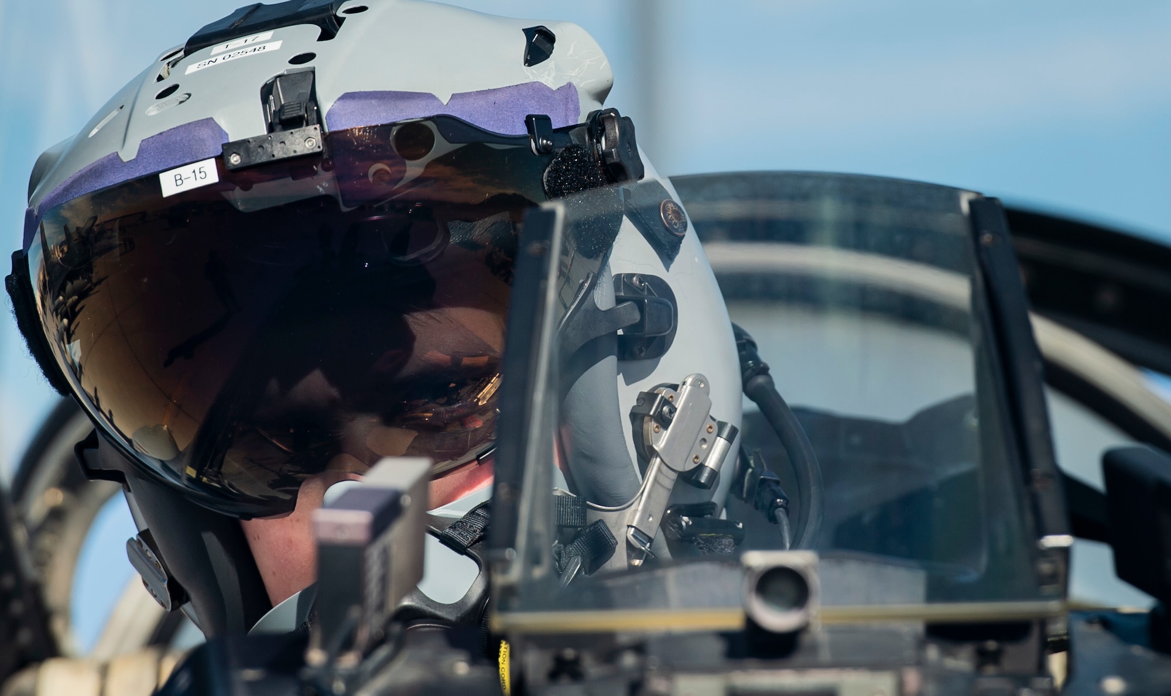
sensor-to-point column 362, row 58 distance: 789 millimetres
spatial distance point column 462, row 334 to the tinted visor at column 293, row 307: 87 millimetres
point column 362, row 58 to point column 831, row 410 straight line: 299 millimetres
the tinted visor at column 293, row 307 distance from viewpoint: 780 millimetres
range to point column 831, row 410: 715 millimetres
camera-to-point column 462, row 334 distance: 795 millimetres
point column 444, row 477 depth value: 835 millimetres
